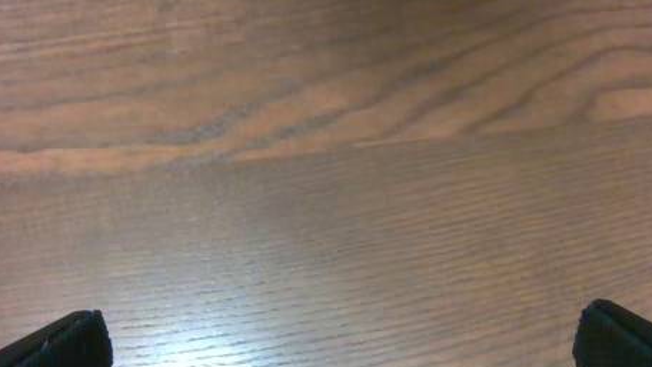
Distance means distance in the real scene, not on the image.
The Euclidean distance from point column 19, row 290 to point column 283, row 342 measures 6 in.
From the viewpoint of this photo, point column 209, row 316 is 11 in away.
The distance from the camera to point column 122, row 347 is 11 in.
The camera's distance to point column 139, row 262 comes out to 11 in.
